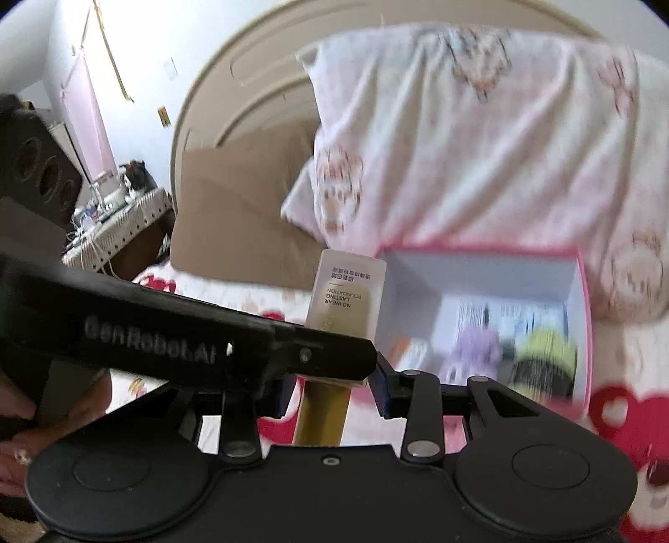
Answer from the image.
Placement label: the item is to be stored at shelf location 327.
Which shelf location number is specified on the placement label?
The label specifies shelf location 327.
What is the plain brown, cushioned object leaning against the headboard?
A brown pillow
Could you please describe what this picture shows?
A black gripper holds a small bottle with a gold lower part above a bed, where pillows and an open box of small items rest near the headboard.
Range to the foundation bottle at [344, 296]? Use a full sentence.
The camera sees the foundation bottle at [344, 296] at a depth of 13.6 cm.
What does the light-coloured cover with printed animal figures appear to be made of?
It appears to be made of soft fabric.
